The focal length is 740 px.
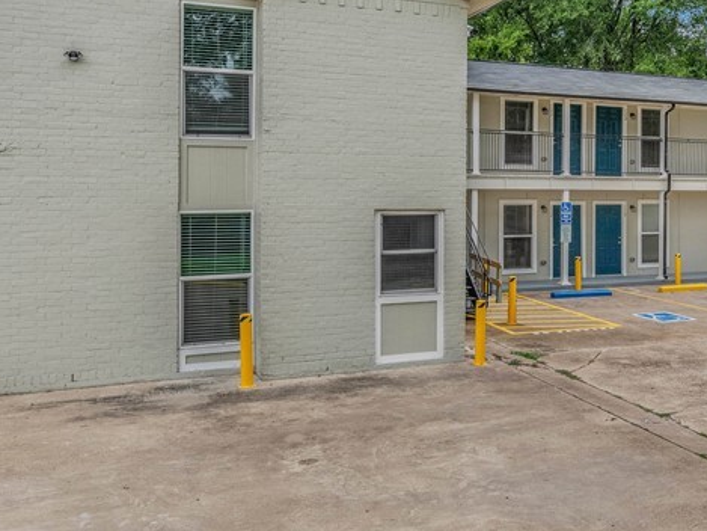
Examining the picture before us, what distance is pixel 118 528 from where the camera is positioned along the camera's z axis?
5.72 metres

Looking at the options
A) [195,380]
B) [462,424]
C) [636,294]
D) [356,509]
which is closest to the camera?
[356,509]

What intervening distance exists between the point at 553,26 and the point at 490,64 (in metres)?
11.4

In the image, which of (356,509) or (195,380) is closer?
(356,509)

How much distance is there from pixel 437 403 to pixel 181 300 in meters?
3.45

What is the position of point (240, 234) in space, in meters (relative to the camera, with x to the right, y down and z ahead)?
(-1.29, -0.42, 9.82)

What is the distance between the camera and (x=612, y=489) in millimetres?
5660

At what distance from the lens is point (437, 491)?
5904mm

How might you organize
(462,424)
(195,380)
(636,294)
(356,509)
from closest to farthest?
(356,509), (462,424), (195,380), (636,294)

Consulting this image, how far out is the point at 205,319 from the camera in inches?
390

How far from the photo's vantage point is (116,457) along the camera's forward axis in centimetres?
719

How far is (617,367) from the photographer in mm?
9709

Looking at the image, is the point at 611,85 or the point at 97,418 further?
the point at 611,85

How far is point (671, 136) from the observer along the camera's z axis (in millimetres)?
19005

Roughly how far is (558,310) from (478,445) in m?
8.40

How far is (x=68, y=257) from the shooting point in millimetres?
9440

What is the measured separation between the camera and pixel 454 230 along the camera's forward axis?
9973 millimetres

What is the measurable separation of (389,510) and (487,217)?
43.7ft

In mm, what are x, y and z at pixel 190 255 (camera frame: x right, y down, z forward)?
(-1842, -160, 9742)

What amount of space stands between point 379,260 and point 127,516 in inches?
185

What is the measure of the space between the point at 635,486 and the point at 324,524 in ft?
7.79

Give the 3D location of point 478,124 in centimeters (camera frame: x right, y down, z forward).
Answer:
(312, -346, 1771)
